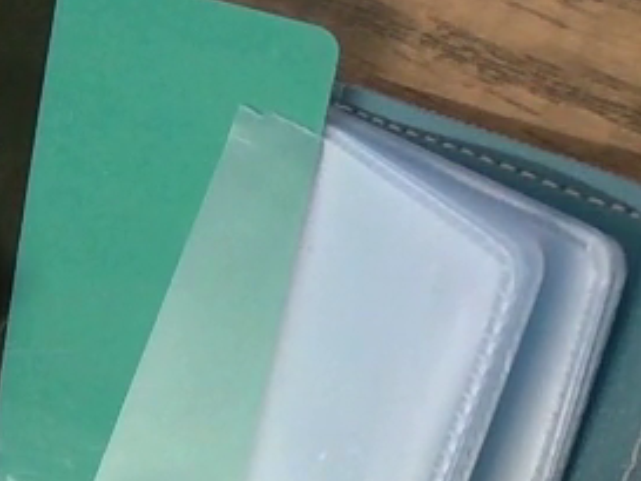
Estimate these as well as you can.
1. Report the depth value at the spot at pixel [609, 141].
It's 9.2 centimetres away.
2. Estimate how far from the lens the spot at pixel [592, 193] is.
About 8.5 centimetres from the camera.
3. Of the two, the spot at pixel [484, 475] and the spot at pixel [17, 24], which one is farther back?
It's the spot at pixel [17, 24].
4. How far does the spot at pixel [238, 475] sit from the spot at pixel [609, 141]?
About 5.6 centimetres.
